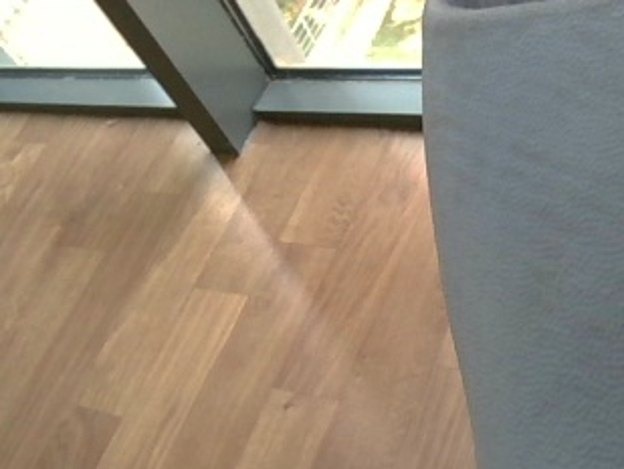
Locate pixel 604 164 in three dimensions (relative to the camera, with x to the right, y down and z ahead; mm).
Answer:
(26, -6, 70)

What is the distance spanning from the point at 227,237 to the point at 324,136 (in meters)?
0.228

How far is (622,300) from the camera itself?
0.219 ft

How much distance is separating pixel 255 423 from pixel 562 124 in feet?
3.262

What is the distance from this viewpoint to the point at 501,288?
74 millimetres

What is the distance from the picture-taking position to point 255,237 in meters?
1.241

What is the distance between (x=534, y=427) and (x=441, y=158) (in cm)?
2.9

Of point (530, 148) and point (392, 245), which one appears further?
point (392, 245)

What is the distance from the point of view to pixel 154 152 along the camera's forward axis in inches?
57.83

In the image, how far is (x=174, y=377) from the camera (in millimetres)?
1133

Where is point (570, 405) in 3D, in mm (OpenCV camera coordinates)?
(23, 15, 68)

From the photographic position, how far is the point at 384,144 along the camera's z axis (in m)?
1.266

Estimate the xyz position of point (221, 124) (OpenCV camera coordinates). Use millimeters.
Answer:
(-127, -156, 1229)

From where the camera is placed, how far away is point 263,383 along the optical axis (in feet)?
3.502

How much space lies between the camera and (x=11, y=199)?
5.071 ft

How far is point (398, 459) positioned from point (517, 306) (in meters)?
0.886

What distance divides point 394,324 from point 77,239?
2.005 ft

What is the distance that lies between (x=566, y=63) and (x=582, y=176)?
0.039 feet

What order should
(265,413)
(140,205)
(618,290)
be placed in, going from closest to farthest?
(618,290) < (265,413) < (140,205)

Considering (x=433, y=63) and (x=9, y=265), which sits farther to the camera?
(x=9, y=265)

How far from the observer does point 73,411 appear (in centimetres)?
116.6

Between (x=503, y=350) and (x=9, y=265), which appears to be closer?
(x=503, y=350)

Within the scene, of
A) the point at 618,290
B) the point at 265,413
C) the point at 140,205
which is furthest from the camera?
the point at 140,205
